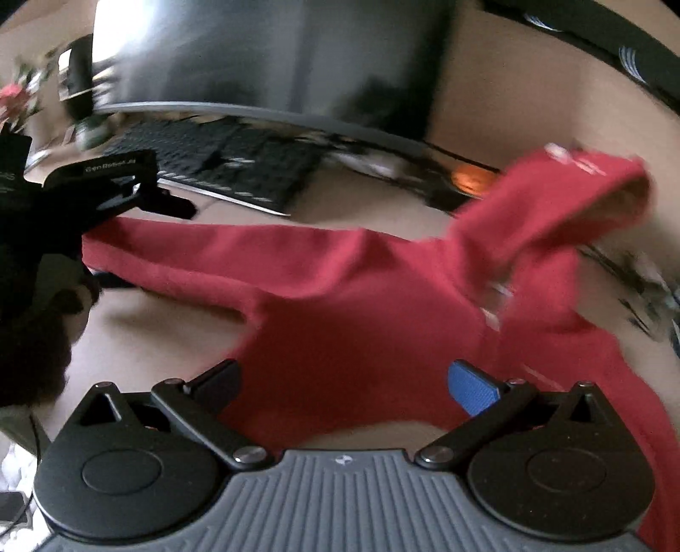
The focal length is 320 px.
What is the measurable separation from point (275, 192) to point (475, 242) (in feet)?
0.801

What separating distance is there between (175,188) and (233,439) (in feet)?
1.433

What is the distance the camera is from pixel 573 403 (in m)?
0.067

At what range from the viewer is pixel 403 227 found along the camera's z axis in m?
0.393

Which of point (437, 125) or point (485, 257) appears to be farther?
point (437, 125)

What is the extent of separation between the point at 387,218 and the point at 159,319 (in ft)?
0.968

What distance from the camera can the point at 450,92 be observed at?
1.165 feet

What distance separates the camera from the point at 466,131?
0.379m

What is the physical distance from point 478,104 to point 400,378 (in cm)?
36.4

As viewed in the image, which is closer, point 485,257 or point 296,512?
point 296,512

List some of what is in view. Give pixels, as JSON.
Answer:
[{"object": "hood", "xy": [565, 200]}, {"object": "big dark monitor", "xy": [272, 60]}, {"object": "black keyboard", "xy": [221, 166]}]

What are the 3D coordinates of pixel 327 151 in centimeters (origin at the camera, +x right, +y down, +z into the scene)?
(-2.6, -21.5, 45.6)

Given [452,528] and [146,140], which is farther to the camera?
[146,140]

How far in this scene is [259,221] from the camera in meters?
0.363

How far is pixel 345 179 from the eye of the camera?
1.523ft

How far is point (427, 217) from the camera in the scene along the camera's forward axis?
1.375 ft

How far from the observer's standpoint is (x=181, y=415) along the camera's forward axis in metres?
0.069

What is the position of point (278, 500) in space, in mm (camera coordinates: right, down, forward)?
(-11, 35, 44)
